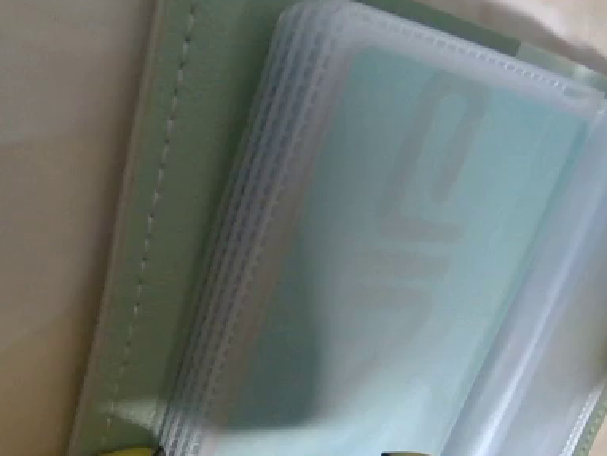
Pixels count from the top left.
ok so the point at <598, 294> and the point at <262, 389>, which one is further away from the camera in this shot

The point at <598, 294>.

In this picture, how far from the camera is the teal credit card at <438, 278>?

0.105 m.

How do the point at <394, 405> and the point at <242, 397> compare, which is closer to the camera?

The point at <242, 397>.

